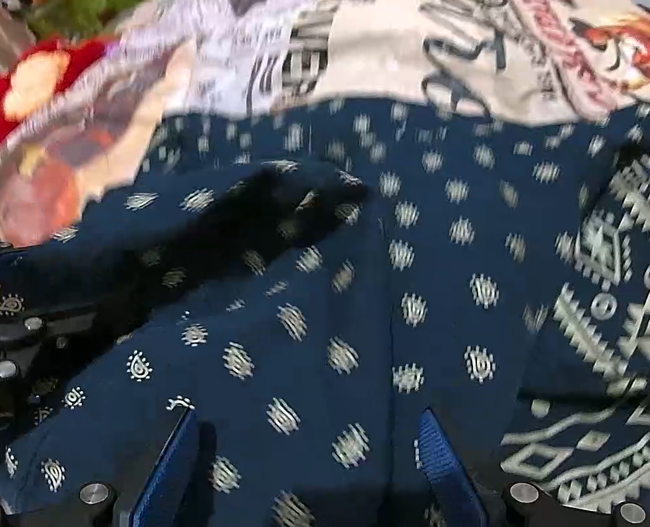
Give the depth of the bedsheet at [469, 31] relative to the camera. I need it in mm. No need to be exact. 279
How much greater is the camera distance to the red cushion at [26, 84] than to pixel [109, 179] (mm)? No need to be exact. 122
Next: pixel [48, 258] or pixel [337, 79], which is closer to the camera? pixel [48, 258]
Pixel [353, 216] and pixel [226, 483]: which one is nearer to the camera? pixel [226, 483]
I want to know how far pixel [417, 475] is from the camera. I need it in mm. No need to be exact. 107
